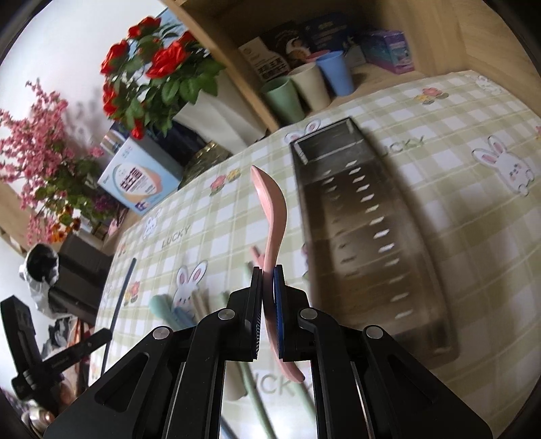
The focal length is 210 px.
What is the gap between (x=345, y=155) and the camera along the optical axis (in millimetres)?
261

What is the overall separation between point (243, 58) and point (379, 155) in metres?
0.44

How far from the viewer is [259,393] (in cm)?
15.0

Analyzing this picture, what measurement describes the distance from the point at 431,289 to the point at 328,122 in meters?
0.31

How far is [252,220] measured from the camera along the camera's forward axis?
0.29 metres

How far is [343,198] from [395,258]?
95 mm

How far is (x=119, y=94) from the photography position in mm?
258

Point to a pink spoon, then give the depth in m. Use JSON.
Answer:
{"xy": [272, 209], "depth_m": 0.127}

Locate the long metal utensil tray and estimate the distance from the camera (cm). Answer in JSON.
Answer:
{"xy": [368, 230], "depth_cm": 18.9}

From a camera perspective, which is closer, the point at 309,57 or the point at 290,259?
the point at 290,259

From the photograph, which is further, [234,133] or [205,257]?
[234,133]

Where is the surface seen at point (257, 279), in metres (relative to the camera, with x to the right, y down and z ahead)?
(-0.005, 0.029, 0.107)

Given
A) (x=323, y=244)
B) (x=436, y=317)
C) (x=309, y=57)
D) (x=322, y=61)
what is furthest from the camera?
(x=309, y=57)

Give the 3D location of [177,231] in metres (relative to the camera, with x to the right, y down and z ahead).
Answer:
(-0.184, 0.014, 0.402)

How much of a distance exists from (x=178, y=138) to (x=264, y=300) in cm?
68.8

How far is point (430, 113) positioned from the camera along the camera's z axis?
0.694 feet

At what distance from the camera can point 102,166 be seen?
2.739ft

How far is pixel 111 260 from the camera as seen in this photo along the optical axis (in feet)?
2.53

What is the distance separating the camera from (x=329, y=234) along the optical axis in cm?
21.2
